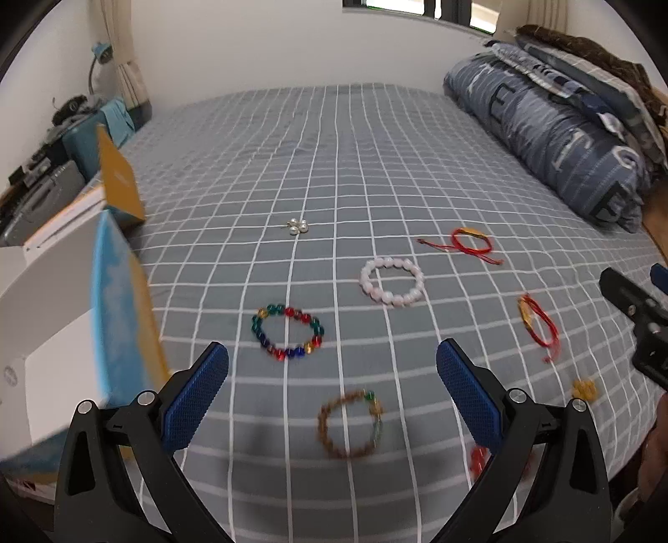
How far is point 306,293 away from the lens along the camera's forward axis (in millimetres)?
272

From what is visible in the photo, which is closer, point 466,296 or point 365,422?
point 365,422

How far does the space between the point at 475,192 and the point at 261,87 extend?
3.234 ft

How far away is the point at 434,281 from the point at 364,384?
0.476ft

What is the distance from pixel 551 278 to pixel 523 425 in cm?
35.5

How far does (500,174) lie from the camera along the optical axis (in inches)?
20.06

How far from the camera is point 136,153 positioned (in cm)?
65.2

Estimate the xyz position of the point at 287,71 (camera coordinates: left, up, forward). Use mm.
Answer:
(190, 857, 825)

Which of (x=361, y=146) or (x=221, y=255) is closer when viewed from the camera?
(x=221, y=255)

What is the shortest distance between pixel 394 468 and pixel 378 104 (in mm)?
987

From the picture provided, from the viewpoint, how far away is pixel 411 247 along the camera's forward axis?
1.052 ft

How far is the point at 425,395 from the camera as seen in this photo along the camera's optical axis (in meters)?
0.199

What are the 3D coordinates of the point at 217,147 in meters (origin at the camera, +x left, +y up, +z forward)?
(0.323, 0.358, 0.609)

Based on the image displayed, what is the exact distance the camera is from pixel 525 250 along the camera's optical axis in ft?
1.034

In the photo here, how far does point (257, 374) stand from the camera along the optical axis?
214 mm

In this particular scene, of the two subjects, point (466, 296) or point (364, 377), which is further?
point (466, 296)

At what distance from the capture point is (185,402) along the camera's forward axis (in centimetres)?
6.7

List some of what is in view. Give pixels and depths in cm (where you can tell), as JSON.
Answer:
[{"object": "multicoloured bead bracelet", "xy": [288, 332]}, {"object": "grey checked bed sheet", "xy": [376, 159], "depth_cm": 52.4}, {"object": "pale pink bead bracelet", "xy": [393, 282]}, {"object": "cluttered desk", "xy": [46, 176]}, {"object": "brown bead bracelet", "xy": [351, 424]}]
